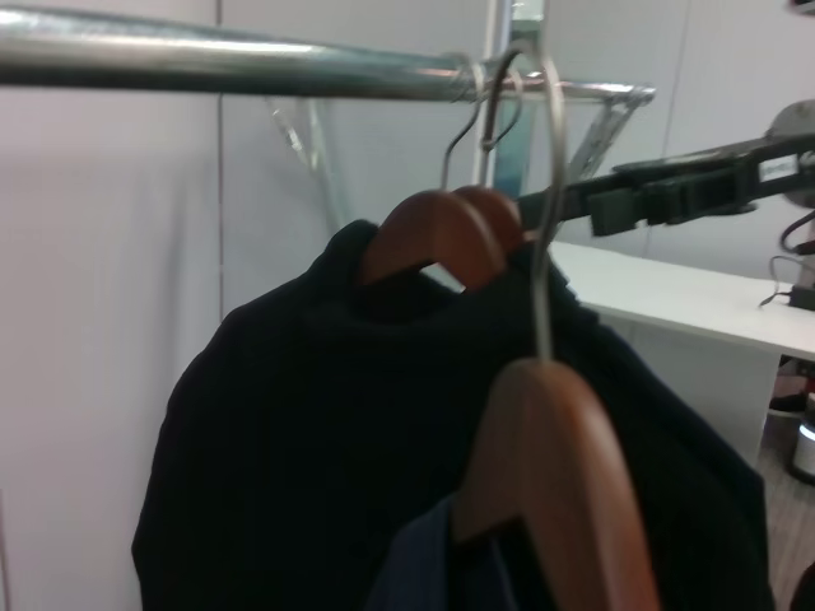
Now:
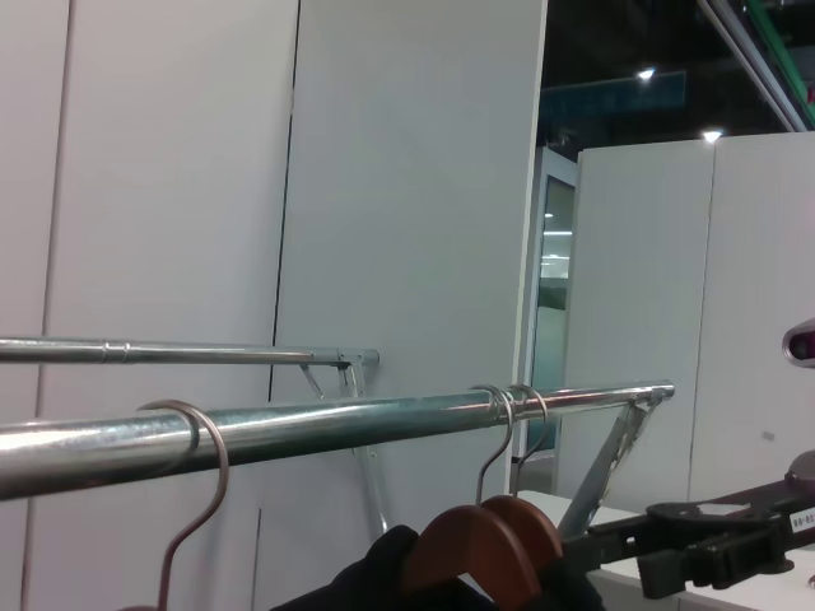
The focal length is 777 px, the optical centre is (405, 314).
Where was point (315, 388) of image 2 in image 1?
[268, 108]
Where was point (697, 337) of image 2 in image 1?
[674, 67]
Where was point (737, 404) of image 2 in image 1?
[708, 137]
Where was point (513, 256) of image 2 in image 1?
out of view
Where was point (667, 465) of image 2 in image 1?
hidden
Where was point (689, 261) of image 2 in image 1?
out of view
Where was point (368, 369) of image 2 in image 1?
hidden
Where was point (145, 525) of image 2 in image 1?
[102, 252]
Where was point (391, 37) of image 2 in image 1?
out of view
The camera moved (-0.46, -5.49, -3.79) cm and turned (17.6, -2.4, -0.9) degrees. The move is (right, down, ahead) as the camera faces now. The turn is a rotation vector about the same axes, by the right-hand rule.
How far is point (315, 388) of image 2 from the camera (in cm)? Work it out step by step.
In image 1: (268, 108)
Lens distortion: small
Without the rotation = (268, 108) rotated by (-17.6, 2.4, 0.9) degrees = (307, 350)
Disparity in y = 350 - 388 = -38 px
Pixels from centre = 350 - 314 = 36 px
Depth = (focal length * move down - pixels from centre * move ahead) / disparity = (777 * (-5.49) - 36 * (-3.79)) / (-38) = (-4265.73 - (-136.44)) / (-38) = -4129.29 / (-38) = 108.7 cm
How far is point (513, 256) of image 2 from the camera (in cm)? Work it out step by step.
In image 1: out of view, so can't triangulate
Depth ≈ 94.4 cm
